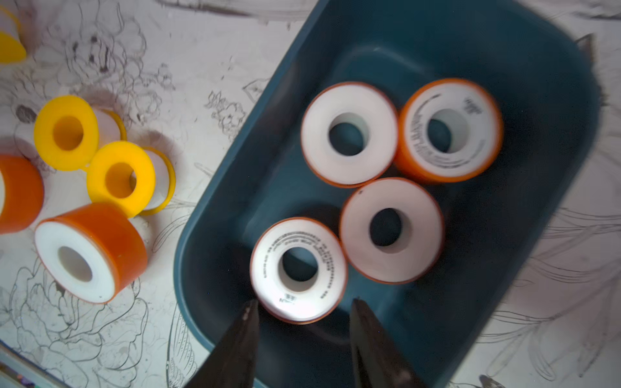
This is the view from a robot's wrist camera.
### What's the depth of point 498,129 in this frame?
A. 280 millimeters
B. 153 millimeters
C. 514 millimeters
B. 153 millimeters

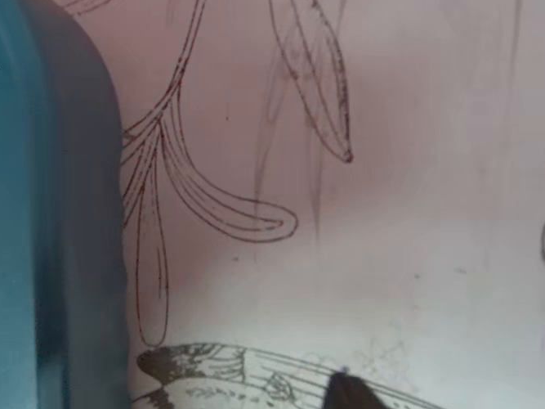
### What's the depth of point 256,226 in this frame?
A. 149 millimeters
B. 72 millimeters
A. 149 millimeters

